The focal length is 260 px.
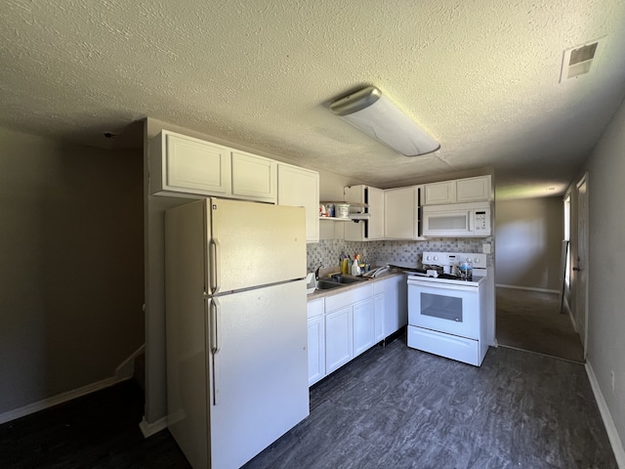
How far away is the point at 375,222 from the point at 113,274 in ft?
10.00

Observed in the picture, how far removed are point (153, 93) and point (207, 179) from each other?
586 millimetres

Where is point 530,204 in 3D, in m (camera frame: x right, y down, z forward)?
(5.01, -0.68, 6.00)

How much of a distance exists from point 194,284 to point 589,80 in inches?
96.6

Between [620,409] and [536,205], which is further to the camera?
[536,205]

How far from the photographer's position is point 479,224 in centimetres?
302

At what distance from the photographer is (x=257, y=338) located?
1624 mm

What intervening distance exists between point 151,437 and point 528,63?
3189 millimetres

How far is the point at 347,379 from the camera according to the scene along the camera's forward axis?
2535 millimetres

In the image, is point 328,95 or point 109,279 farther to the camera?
point 109,279

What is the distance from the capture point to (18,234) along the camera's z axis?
2049 millimetres

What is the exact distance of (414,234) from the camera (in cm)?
350

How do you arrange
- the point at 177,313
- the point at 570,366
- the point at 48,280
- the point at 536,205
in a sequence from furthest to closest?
the point at 536,205 > the point at 570,366 > the point at 48,280 > the point at 177,313

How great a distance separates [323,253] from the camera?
3287 mm

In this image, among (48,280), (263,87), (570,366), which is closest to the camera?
(263,87)

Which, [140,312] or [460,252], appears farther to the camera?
[460,252]

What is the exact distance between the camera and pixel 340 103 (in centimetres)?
155

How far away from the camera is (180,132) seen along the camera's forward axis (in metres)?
2.02

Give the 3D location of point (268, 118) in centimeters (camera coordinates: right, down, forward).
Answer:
(-32, -83, 187)

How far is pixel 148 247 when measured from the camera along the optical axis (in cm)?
185

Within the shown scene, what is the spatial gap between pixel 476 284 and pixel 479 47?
229 centimetres

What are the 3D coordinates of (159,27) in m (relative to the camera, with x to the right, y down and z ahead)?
(-0.60, -0.82, 1.03)

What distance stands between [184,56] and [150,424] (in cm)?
236
